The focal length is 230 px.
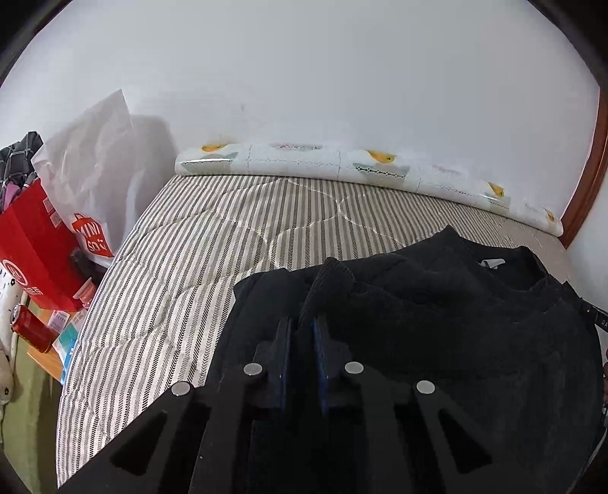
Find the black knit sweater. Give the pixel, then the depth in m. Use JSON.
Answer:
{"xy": [437, 323], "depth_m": 0.140}

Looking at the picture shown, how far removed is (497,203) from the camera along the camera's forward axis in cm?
30.4

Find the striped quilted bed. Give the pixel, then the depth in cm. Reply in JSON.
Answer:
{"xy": [190, 247], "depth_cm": 21.8}

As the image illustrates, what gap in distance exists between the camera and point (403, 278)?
0.156 meters

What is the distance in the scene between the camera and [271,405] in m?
0.062

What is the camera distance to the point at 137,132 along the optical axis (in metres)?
0.253

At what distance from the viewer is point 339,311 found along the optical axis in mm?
128

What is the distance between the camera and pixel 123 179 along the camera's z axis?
265mm

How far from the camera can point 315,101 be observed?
0.897 feet

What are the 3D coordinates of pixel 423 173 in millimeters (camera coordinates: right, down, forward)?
(185, -135, 299)

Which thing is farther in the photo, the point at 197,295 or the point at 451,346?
the point at 197,295

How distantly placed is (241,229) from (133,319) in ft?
0.465

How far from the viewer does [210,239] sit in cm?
22.8

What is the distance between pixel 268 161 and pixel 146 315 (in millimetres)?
241

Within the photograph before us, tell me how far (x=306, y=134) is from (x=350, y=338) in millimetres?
297

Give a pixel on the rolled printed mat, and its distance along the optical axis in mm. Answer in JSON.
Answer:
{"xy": [342, 163], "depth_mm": 299}

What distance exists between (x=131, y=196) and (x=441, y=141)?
19.77 inches

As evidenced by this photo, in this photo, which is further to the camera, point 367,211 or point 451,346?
point 367,211

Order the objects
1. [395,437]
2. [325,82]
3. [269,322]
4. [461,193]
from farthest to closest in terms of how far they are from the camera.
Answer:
1. [461,193]
2. [325,82]
3. [269,322]
4. [395,437]

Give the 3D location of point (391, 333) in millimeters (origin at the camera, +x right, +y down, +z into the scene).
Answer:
(56, 44, 132)
